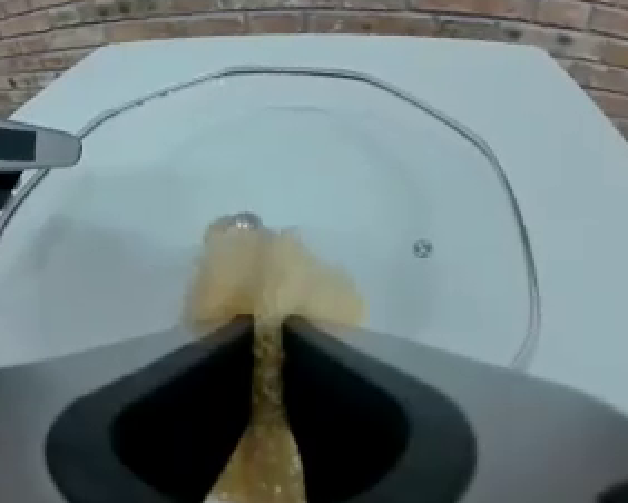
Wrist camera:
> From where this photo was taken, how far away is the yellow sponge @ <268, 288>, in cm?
approximately 12.0 centimeters
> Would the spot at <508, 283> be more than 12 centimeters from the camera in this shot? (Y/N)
Y
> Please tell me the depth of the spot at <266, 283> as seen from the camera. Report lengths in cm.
approximately 12.0 centimeters
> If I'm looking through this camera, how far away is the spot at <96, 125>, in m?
approximately 0.335 meters
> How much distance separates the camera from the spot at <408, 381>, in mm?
approximately 77 millimeters
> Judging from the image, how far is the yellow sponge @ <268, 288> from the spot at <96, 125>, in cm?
approximately 36.2 centimeters
